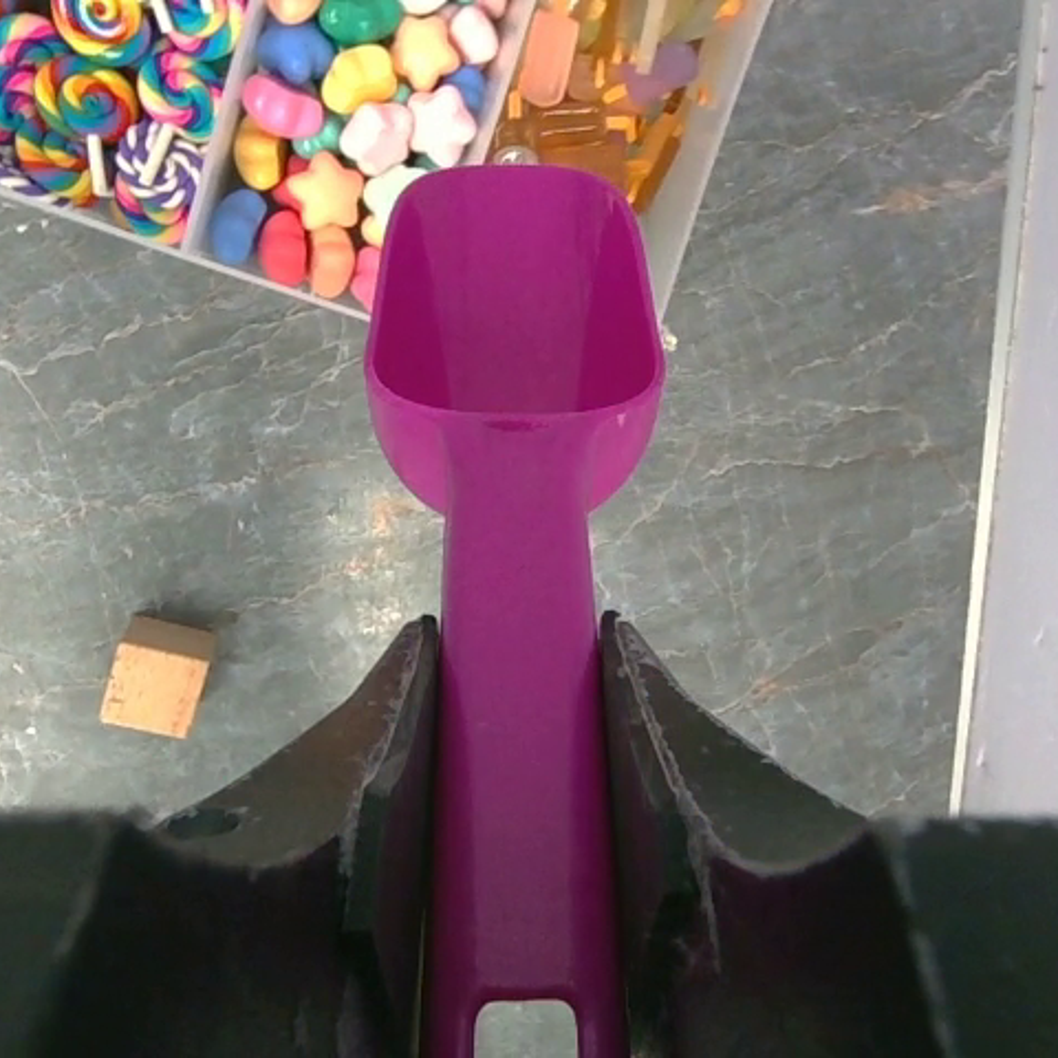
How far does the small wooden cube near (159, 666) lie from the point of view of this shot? About 32.0 centimetres.
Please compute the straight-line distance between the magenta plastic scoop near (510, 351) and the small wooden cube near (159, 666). roughly 21.2 centimetres
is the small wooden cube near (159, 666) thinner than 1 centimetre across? No.
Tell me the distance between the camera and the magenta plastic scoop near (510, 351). Approximately 16.4 centimetres.
